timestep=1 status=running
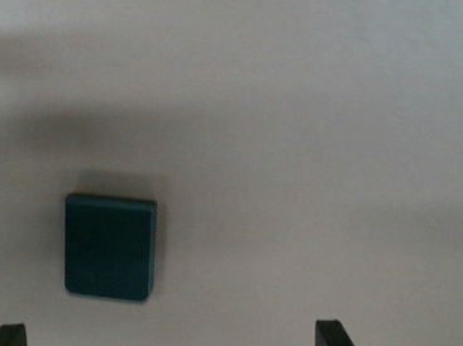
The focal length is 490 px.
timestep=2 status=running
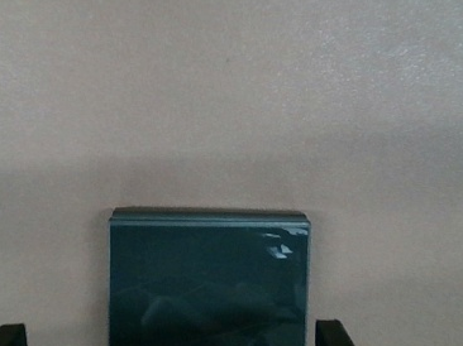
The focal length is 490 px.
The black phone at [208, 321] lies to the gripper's right.
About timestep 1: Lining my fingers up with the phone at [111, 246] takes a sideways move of 0.059 m to the left.
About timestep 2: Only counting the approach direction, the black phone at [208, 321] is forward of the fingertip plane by 0.005 m.
